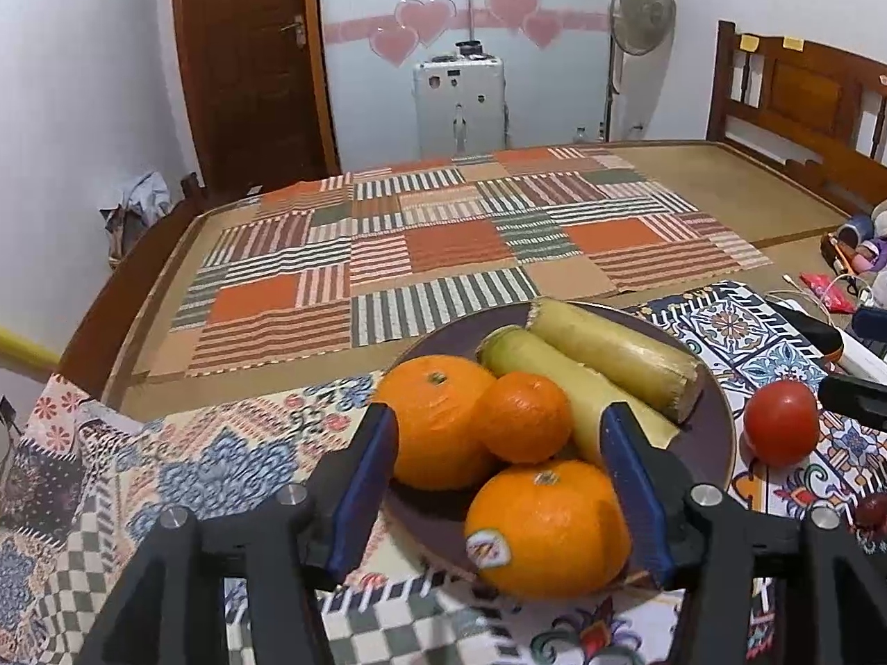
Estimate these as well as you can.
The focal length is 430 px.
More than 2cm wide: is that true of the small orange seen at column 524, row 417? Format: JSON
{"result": true}
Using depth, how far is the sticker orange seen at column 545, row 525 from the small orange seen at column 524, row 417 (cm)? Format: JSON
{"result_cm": 4.1}
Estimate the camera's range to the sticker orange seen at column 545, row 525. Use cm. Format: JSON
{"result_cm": 12.5}
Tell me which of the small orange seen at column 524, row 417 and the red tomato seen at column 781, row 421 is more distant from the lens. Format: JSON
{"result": "red tomato"}
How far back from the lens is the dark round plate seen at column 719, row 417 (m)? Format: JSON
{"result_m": 0.203}
